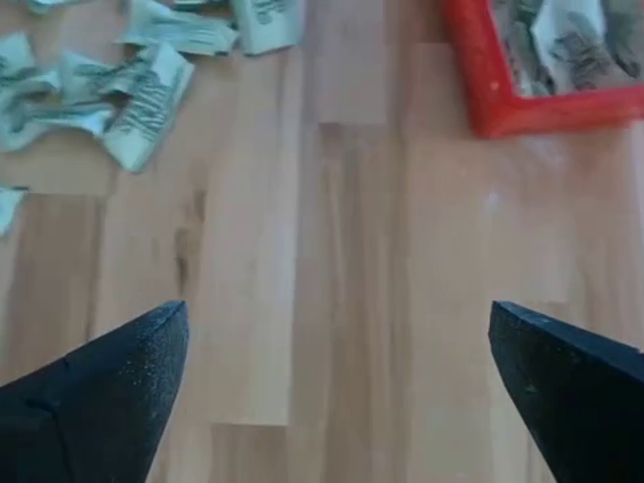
**What distance lies between the red basket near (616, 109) and the tips of the gripper?
Options: 175.8 centimetres | 37.0 centimetres | 80.6 centimetres | 16.9 centimetres**
16.9 centimetres

